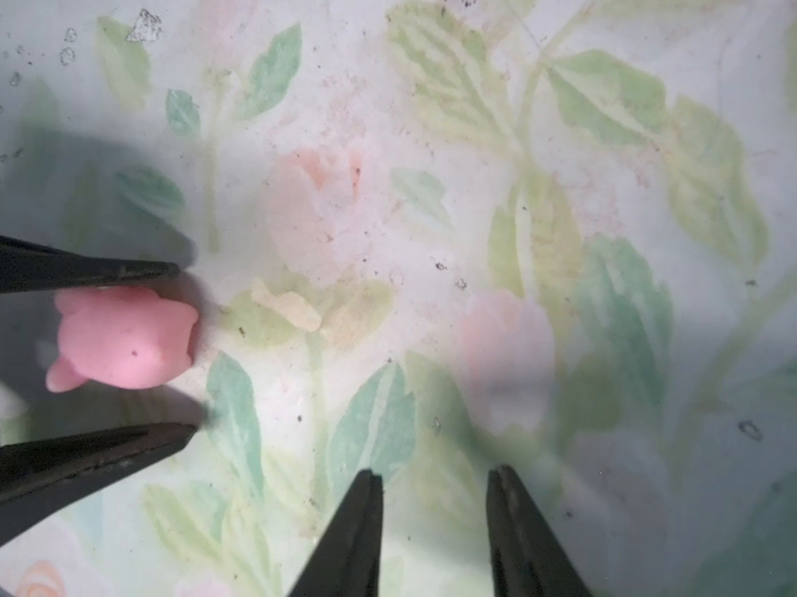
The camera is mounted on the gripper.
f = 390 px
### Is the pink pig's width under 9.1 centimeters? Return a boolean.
true

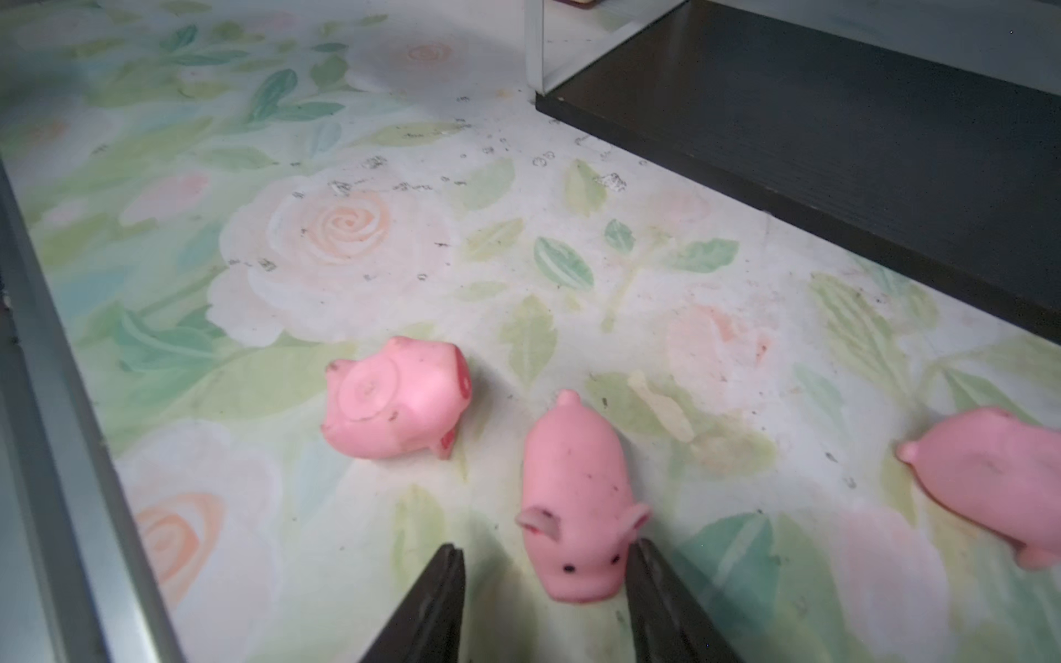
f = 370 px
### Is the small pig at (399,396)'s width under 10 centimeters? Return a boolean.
true

